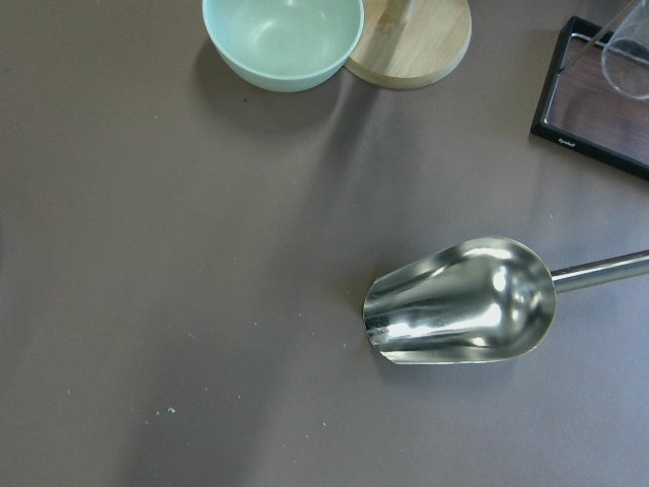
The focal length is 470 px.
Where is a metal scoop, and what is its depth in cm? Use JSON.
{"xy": [477, 301], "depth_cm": 37.4}
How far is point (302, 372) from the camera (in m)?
0.374
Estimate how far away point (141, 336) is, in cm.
37.0
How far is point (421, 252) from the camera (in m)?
0.407
